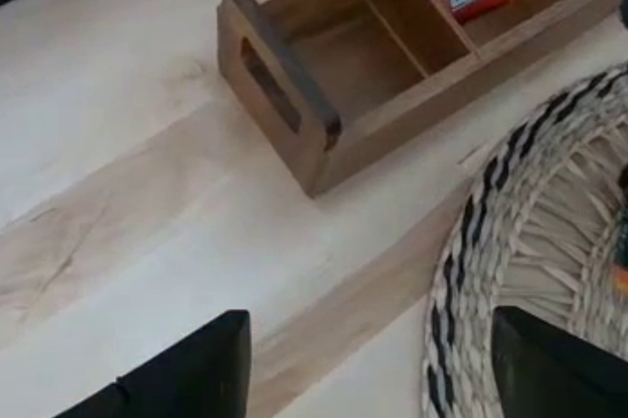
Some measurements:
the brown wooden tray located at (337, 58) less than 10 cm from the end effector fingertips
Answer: Nope.
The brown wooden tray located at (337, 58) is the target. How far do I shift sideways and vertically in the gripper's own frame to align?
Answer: Left by 0.3 cm, up by 3.9 cm.
